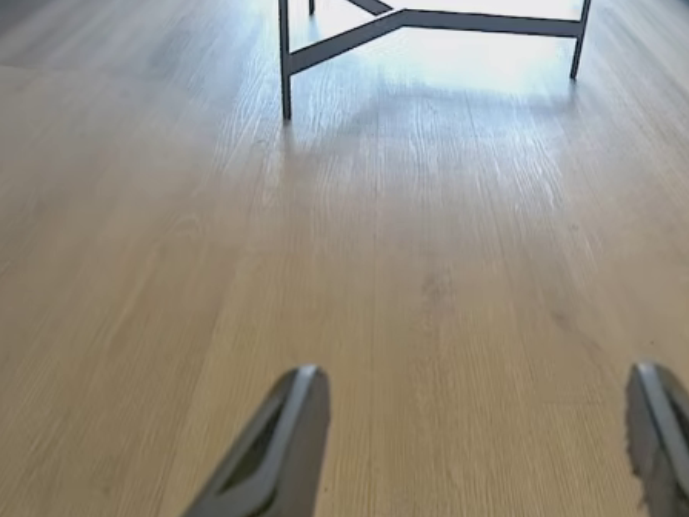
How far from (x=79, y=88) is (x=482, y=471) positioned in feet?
3.738

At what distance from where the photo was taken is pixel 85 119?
4.640 ft

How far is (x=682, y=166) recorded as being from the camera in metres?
1.296

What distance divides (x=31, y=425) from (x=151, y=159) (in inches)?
23.11

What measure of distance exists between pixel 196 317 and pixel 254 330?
7.4 cm

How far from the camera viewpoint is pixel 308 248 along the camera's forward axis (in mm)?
1075

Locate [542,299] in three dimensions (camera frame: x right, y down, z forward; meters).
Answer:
(0.257, 0.053, 0.966)

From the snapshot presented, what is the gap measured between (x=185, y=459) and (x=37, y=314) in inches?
12.11

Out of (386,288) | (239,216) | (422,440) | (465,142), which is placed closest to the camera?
(422,440)

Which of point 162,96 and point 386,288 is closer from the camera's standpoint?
point 386,288

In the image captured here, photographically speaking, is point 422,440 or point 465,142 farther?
point 465,142

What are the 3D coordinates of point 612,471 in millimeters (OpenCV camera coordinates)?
(264, 214, 712)

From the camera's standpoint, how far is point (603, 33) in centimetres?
196.4

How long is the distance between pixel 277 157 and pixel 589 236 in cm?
53.0

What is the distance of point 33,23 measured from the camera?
72.57 inches

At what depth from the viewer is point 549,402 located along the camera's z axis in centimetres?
80.3

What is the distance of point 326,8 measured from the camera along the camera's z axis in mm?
2001

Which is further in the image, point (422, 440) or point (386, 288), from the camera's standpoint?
point (386, 288)

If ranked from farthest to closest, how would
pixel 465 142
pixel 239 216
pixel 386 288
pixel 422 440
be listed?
pixel 465 142 > pixel 239 216 > pixel 386 288 > pixel 422 440

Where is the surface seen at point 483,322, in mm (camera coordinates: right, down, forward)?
(172, 80, 928)

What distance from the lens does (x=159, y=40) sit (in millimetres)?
1773

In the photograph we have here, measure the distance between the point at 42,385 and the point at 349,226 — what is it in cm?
44.9

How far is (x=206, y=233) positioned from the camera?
1110mm
